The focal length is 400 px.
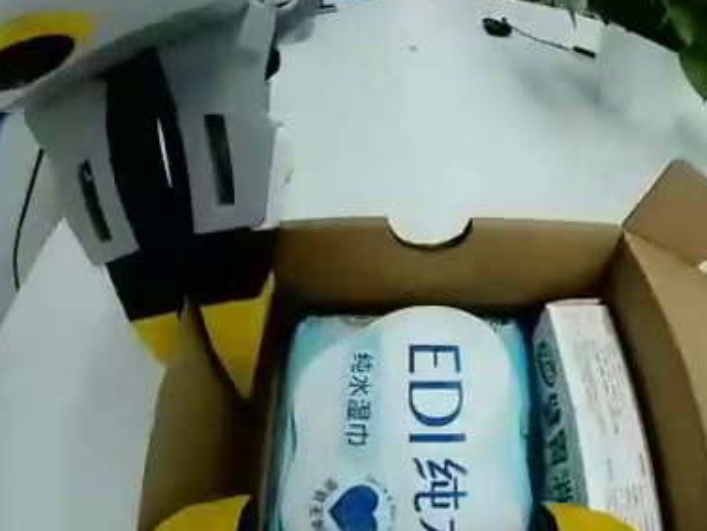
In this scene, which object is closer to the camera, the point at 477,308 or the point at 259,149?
the point at 259,149

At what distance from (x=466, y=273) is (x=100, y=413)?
0.683 feet

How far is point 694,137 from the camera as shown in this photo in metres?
0.432

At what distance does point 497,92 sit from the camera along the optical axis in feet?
1.453

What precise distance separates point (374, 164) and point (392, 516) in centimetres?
27.7

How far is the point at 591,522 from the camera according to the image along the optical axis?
7.1 cm

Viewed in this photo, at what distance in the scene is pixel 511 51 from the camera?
59.5 centimetres

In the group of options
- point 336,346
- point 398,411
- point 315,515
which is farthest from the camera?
point 336,346

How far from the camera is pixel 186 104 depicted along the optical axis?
0.096 m

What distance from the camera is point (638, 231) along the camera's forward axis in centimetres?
12.7

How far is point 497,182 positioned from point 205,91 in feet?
0.859

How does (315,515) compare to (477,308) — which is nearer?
(315,515)

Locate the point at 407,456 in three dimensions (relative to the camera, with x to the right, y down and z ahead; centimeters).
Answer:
(1.6, 5.6, 10.5)

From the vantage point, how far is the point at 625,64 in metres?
0.369

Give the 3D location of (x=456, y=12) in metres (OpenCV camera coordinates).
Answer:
(0.246, -0.675, 0.857)

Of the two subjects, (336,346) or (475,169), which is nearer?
(336,346)

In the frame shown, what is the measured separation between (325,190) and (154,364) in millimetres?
175

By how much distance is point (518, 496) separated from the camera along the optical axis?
0.094 m

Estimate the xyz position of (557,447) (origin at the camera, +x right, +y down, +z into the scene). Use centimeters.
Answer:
(7.0, 6.0, 11.2)

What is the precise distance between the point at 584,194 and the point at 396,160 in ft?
0.539

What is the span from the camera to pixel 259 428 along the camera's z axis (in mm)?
151

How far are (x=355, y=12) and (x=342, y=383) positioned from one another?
964 mm

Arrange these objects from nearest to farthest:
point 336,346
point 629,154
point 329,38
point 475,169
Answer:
point 336,346
point 475,169
point 629,154
point 329,38
